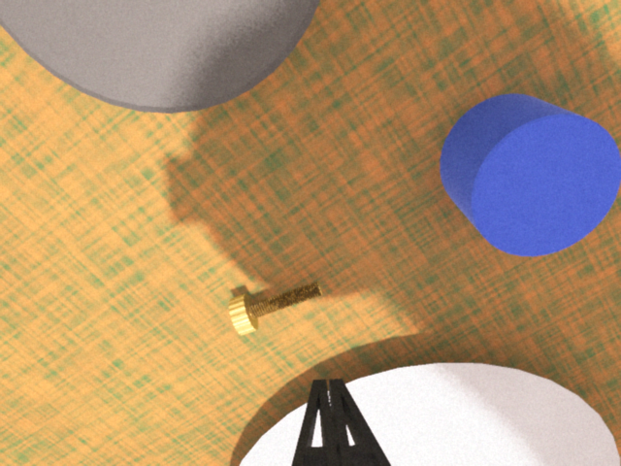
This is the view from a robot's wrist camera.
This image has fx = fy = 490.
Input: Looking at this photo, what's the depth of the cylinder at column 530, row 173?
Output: about 13.9 centimetres
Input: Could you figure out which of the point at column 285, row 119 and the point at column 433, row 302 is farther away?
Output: the point at column 433, row 302
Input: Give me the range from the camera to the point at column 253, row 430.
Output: about 22.1 centimetres
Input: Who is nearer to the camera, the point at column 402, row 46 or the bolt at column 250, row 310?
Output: the point at column 402, row 46
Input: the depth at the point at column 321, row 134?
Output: about 16.4 centimetres
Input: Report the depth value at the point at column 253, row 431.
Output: about 22.1 centimetres
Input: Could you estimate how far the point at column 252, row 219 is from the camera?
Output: about 17.6 centimetres
